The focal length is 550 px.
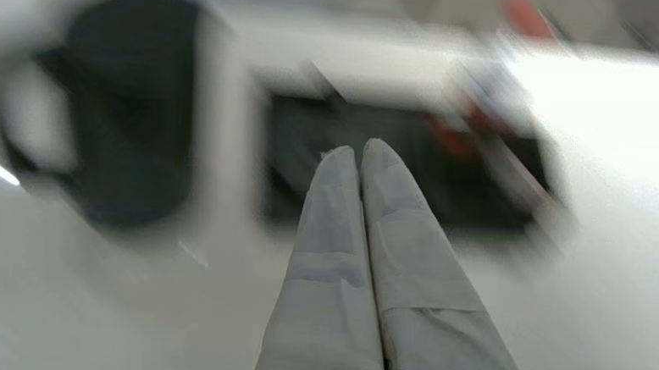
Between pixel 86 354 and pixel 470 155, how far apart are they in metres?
0.47

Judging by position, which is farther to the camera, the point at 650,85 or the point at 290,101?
the point at 650,85

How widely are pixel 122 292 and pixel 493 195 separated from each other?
16.89 inches

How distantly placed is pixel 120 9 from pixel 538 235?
0.55 metres

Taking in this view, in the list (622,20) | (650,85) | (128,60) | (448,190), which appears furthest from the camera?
(622,20)

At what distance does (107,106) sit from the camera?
43.6cm

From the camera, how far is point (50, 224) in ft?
1.82

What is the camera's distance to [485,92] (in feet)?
2.25

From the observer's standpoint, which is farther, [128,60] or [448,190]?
[448,190]

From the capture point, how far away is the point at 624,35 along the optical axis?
1.47m

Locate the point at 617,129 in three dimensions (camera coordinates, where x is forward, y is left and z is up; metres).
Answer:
(0.886, -0.452, 0.086)

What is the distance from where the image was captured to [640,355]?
632 mm

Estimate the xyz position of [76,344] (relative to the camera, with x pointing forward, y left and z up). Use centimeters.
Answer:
(48.9, 23.0, -14.5)

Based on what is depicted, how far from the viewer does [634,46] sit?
1.46 meters

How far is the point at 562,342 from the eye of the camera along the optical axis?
619 mm

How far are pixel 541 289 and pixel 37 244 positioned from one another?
1.837 feet

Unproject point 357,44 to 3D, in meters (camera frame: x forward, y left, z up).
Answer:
(0.881, -0.044, 0.221)

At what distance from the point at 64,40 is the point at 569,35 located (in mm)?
1762

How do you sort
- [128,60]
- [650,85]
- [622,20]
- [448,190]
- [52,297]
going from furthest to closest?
[622,20]
[650,85]
[448,190]
[52,297]
[128,60]

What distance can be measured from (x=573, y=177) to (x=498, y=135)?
178mm

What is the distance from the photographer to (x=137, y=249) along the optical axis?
1.846 feet

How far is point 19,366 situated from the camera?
466 millimetres

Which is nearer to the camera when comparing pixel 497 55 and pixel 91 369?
pixel 91 369
